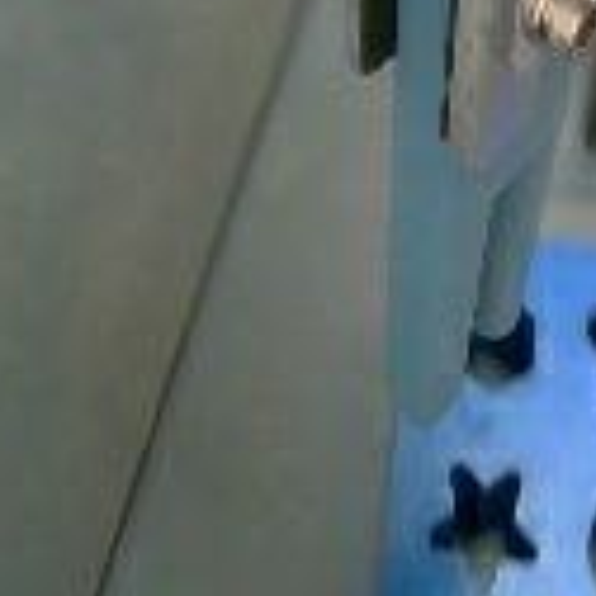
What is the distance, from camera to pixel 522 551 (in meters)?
0.320

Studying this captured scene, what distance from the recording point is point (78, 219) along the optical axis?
39.6cm

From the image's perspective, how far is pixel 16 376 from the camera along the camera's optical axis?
36.6cm

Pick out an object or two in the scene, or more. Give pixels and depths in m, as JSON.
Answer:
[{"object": "grey worktop", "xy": [82, 423], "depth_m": 0.383}, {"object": "star cut-out", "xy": [489, 513], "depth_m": 0.338}]

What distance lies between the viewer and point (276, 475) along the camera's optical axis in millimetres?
391

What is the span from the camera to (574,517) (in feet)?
1.015

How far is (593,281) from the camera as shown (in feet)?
1.159

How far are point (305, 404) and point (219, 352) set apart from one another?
2.16 inches

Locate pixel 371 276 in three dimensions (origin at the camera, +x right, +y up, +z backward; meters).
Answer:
(0.043, 0.010, -0.432)

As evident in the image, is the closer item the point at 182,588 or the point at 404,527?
the point at 404,527

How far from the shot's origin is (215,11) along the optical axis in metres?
0.474

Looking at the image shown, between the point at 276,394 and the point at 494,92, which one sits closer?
the point at 494,92

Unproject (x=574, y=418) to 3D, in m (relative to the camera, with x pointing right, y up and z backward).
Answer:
(0.125, -0.041, -0.327)

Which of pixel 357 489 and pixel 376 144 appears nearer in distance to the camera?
pixel 357 489

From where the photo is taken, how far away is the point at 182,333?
1.399 ft

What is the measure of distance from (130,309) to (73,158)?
2.60 inches

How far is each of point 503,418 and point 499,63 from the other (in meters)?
0.230

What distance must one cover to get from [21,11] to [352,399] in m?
0.229
